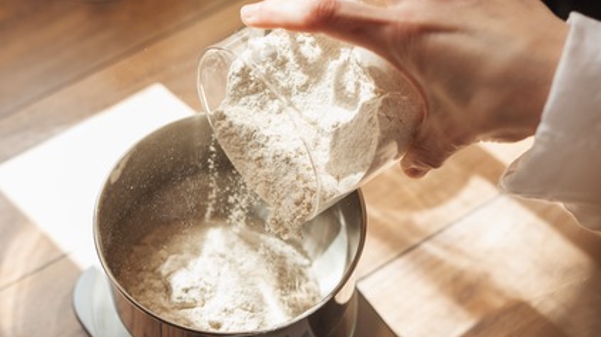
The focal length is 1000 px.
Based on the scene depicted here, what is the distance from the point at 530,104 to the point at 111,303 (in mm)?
442

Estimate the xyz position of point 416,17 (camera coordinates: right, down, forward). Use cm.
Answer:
(8, -10, 69)

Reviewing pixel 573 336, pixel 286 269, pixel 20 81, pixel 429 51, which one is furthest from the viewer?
pixel 20 81

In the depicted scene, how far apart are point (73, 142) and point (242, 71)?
39cm

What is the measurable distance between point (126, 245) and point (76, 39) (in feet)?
1.25

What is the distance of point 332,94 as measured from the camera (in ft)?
2.38

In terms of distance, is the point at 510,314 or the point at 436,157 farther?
the point at 510,314

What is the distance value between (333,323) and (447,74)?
0.78ft

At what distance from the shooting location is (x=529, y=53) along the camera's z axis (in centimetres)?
68

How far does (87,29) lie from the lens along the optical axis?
1183 mm

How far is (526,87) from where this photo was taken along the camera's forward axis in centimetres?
69

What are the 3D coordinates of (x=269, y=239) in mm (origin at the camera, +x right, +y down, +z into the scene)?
(-28, 65, 910)

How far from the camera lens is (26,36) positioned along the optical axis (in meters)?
1.17

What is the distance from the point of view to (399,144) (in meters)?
0.76

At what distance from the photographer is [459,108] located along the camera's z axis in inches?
28.4

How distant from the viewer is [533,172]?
67 centimetres

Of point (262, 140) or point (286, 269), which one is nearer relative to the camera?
point (262, 140)

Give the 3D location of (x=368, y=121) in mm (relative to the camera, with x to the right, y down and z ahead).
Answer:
(49, -34, 721)

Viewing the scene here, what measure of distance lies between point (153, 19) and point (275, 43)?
19.0 inches

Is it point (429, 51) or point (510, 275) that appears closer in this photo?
point (429, 51)

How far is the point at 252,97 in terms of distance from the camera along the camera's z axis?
0.75 m

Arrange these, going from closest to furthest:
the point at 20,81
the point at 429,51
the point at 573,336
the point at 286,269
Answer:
the point at 573,336, the point at 429,51, the point at 286,269, the point at 20,81

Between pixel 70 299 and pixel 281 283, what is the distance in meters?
0.23
